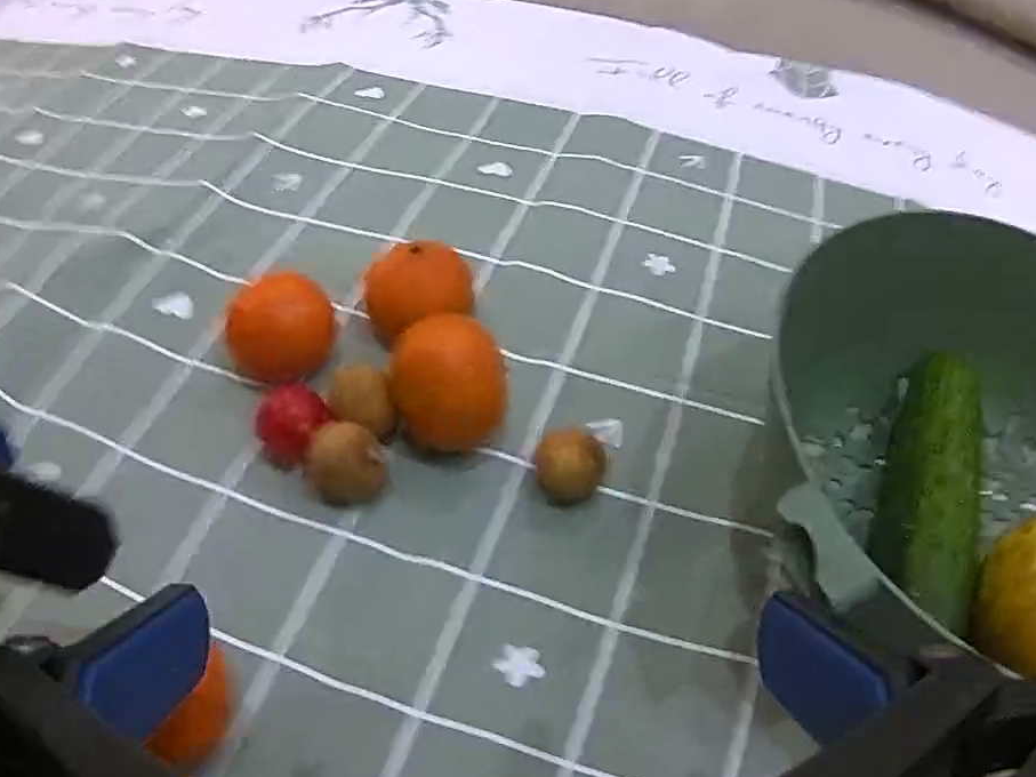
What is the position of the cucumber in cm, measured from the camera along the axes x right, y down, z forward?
(14.1, 4.1, 24.6)
